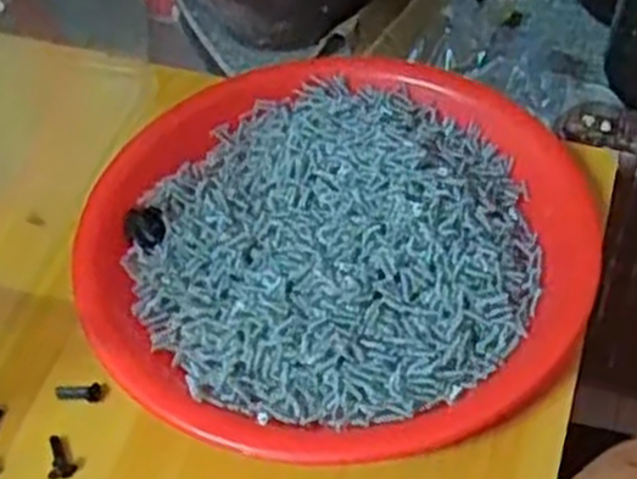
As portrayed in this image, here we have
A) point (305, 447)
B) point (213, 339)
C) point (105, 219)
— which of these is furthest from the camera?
point (105, 219)

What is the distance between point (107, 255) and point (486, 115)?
19.8 centimetres

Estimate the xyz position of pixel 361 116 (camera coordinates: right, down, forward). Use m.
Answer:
(0.021, -0.061, 0.468)

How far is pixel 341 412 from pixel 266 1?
31.92 inches

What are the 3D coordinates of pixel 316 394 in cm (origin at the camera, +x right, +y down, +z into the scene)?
(-0.1, 6.2, 37.5)

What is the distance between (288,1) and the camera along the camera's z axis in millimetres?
1099

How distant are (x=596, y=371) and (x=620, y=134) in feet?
0.774

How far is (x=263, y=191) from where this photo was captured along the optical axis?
0.449 m

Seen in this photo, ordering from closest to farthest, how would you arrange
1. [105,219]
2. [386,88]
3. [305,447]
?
[305,447] → [105,219] → [386,88]

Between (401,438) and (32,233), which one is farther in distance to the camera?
(32,233)

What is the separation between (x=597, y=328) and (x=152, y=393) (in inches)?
24.29

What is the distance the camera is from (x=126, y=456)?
1.249 feet

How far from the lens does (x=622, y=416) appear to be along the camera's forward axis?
875mm

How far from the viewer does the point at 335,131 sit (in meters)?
0.462

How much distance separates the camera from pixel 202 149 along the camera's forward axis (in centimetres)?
48.2

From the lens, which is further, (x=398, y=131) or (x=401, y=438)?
(x=398, y=131)

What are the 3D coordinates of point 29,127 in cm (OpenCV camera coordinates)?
(-15.4, -6.0, 51.2)

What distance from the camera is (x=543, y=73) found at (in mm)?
1038

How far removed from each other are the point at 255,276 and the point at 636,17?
0.844m

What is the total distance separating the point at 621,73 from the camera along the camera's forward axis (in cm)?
112.9

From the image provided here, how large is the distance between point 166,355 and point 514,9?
3.186ft

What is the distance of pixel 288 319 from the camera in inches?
15.36

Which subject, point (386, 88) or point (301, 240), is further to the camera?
point (386, 88)
